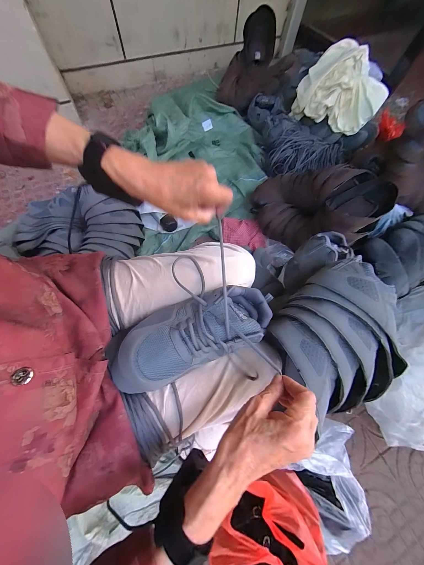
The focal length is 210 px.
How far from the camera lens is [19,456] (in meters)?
0.177

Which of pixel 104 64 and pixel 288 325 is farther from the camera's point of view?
pixel 104 64

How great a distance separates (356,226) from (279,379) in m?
0.605

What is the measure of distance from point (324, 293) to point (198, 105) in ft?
3.593

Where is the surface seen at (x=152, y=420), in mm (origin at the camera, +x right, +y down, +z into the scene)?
(-86, 198, 298)

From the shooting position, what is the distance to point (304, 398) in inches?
9.13

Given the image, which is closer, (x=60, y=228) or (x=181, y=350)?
(x=181, y=350)

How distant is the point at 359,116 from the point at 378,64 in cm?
45.9

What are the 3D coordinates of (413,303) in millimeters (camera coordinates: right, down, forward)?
(605, 64, 622)

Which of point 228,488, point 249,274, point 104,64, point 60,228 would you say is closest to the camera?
point 228,488

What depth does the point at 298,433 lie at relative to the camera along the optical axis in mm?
205

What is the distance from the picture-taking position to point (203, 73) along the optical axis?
1.218 metres

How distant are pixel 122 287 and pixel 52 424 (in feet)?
0.643

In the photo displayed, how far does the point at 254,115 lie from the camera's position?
103.1 cm

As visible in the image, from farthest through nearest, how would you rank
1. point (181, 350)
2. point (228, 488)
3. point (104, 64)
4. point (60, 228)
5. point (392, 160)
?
point (104, 64) → point (392, 160) → point (60, 228) → point (181, 350) → point (228, 488)

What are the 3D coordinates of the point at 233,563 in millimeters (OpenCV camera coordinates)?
(46, 595, 438)

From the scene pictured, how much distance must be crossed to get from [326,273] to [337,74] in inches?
41.17

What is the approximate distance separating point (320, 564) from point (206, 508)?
47.0 cm

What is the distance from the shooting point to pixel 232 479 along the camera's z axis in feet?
0.655

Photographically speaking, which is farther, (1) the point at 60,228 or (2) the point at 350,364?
(1) the point at 60,228

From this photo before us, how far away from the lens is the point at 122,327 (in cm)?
36.2

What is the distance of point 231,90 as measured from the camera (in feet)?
3.381

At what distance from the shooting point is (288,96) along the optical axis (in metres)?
1.077
